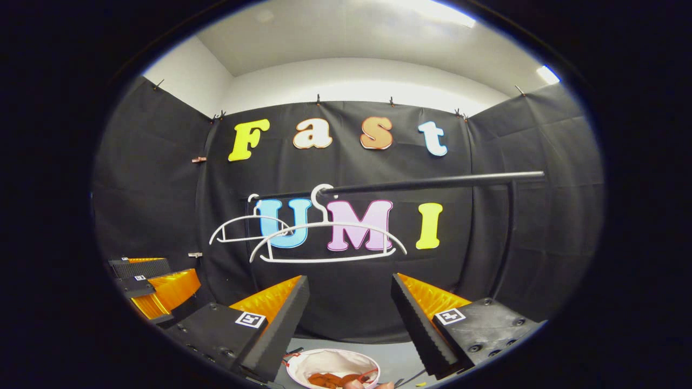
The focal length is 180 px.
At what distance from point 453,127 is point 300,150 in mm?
1122

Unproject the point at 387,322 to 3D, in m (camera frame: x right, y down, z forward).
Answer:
(0.256, 0.912, 0.825)

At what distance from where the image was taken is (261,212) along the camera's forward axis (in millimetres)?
870

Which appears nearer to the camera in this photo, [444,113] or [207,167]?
[207,167]

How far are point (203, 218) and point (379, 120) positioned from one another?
137.3 centimetres

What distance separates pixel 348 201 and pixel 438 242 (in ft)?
1.98

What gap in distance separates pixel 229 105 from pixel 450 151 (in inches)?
69.15

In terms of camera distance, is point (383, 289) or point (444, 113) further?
point (444, 113)

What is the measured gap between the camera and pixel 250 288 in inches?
34.61

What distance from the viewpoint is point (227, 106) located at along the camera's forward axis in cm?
96.6

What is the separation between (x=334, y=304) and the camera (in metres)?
0.82

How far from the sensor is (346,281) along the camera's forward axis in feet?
2.76

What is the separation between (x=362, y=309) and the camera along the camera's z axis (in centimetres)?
82.6

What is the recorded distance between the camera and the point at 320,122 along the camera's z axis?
3.201 feet

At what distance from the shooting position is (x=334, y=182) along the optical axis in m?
0.93

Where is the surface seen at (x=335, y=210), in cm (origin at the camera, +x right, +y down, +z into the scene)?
(-6.4, 7.1, 89.4)

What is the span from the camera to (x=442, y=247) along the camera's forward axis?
0.89 m

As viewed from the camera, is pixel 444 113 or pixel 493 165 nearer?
pixel 493 165

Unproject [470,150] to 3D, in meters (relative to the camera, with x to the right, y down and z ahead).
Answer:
(0.921, -0.412, 1.012)

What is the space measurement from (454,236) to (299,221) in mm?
921

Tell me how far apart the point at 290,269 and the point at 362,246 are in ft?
1.41
